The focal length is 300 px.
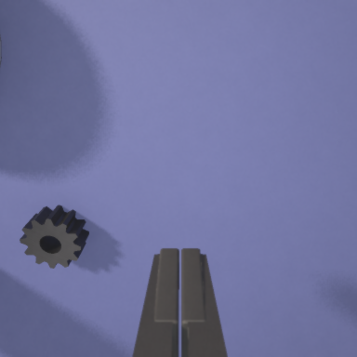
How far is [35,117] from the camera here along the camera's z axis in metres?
0.150

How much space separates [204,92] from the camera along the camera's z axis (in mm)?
141

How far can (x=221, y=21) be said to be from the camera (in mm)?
129

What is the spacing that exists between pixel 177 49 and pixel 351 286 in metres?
0.172

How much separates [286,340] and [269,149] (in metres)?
0.142

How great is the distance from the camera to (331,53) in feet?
0.433

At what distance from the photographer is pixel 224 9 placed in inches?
5.00

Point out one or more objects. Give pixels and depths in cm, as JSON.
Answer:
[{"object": "gear", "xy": [59, 228], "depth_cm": 16.0}]

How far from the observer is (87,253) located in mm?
184

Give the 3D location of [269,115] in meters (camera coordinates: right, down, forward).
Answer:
(0.043, -0.030, 0.145)

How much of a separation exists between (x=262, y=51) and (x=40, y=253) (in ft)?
0.501

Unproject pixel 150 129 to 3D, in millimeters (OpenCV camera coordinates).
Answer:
(-14, -24, 150)

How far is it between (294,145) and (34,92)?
129 millimetres

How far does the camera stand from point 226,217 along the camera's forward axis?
6.67 inches

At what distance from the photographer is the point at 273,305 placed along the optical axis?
0.196m
